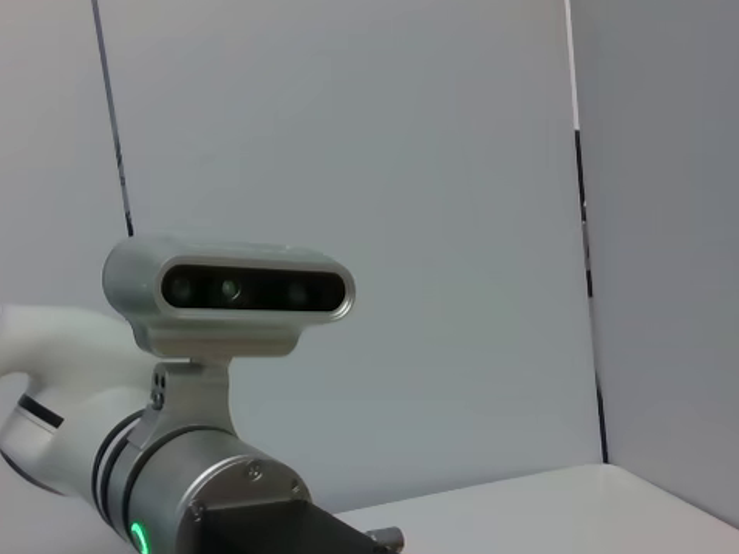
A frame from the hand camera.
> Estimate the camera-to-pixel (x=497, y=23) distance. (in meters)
0.835
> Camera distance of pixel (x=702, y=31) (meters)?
0.679
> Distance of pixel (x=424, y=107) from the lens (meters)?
0.829
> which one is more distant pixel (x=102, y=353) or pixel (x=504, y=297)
pixel (x=504, y=297)
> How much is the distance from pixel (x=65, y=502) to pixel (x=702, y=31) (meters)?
0.625
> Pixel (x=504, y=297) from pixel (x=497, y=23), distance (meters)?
0.243
